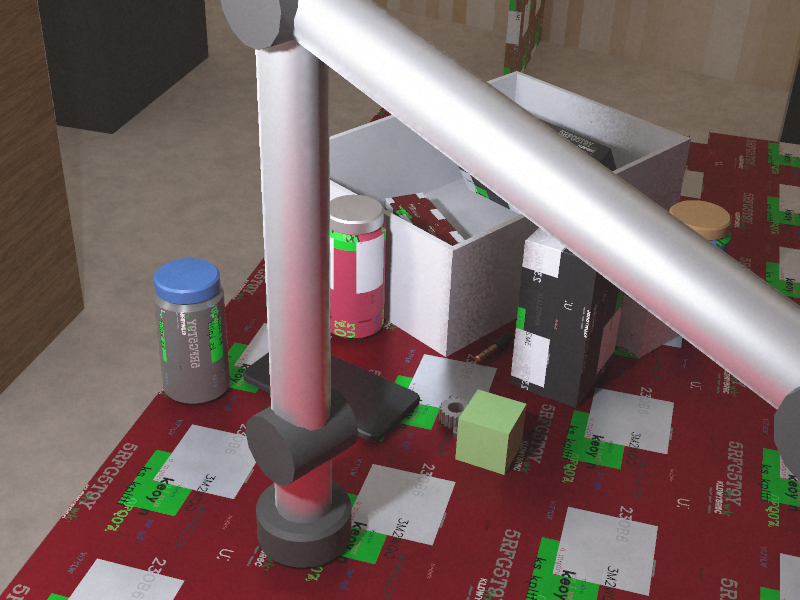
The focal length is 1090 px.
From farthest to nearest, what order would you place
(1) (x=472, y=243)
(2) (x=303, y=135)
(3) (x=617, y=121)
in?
1. (3) (x=617, y=121)
2. (1) (x=472, y=243)
3. (2) (x=303, y=135)

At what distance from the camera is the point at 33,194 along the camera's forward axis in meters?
2.252

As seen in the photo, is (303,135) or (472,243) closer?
(303,135)

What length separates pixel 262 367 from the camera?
1.030 m

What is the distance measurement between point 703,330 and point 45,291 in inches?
81.75

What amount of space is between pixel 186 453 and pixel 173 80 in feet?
9.575

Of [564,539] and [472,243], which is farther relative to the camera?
[472,243]

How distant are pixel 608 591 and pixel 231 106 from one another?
9.635ft

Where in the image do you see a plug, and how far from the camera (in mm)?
(495,346), 1070 mm

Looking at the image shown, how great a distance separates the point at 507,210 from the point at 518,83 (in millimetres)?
177

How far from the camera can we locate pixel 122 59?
10.868 ft

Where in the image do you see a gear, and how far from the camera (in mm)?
[451, 411], 991 mm

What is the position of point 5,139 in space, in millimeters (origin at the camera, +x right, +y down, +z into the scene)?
(-766, -312, 2125)

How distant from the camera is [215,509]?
0.882 m

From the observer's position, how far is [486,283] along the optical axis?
1.061m

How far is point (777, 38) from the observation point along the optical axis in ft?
12.209

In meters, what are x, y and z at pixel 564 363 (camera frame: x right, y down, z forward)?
(0.148, 0.057, 0.987)

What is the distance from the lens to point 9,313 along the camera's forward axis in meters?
2.245

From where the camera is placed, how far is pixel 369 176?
1261 millimetres
